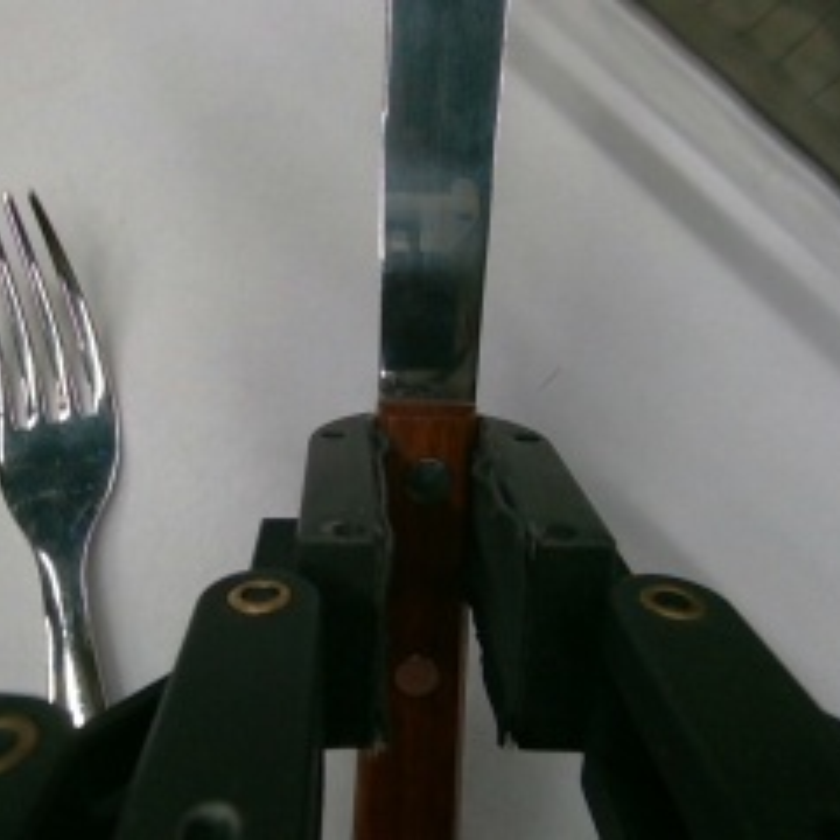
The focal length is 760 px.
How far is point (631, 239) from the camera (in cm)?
15.6
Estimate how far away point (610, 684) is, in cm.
7.0
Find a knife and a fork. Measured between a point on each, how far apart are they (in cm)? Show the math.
Knife: pixel (421, 124), depth ≈ 8.5 cm
Fork: pixel (54, 418), depth ≈ 14.6 cm
Offset across the image ≈ 7.2 cm
Depth offset = 14.6 − 8.5 = 6.1 cm
Distance = √(offset across the image² + depth offset²) = √(7.2² + 6.1²) = 9.4 cm
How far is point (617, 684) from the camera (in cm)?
6.5
